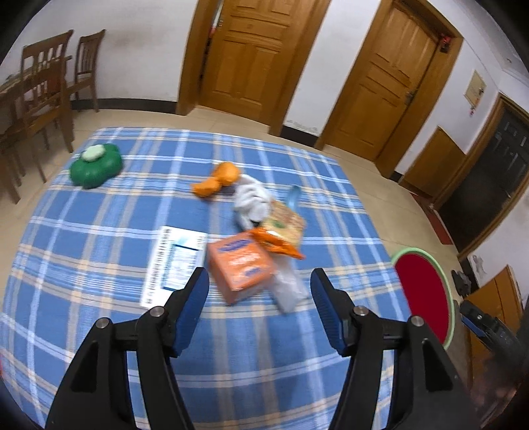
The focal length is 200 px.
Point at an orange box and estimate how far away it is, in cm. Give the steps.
Location: (241, 268)
Endpoints: (228, 238), (254, 293)
Size in pixels = sqrt((254 - 228)**2 + (293 - 238)**2) = 61 px
Physical size ~ 5.4 cm
Depth = focal length * physical size / size in pixels = 200 * 5.4 / 61 = 17.7 cm
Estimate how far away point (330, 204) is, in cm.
33.1
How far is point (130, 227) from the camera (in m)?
0.201
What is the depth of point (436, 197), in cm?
197.5
